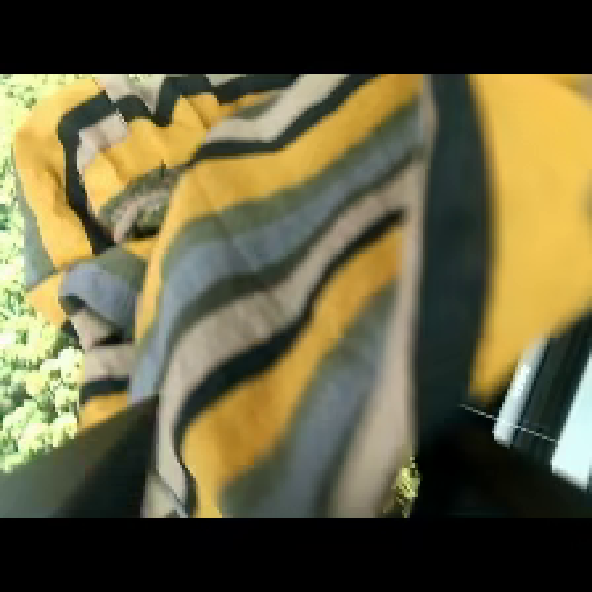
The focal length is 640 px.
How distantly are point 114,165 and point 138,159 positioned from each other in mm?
17

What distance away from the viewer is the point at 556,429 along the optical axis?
44.9 cm

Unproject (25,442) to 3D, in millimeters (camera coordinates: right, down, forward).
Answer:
(-173, 94, 438)

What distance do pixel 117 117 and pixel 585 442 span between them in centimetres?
38.8

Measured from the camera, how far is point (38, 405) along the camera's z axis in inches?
17.33

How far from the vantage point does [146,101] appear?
0.428 m

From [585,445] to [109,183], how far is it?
0.367 m

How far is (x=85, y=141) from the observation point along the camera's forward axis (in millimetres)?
429

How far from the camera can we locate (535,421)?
451mm

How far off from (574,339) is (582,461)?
3.36 inches

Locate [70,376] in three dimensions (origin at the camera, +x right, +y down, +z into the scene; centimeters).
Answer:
(-14.3, 4.8, 44.2)

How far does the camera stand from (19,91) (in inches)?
17.55

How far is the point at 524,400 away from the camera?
45.3cm

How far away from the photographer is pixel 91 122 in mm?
429

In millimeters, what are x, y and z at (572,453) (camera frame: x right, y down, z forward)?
(203, 100, 435)

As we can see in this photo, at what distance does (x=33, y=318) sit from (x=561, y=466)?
0.384 meters

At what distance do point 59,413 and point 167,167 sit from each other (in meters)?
0.185

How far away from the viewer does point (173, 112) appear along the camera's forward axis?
42.5cm
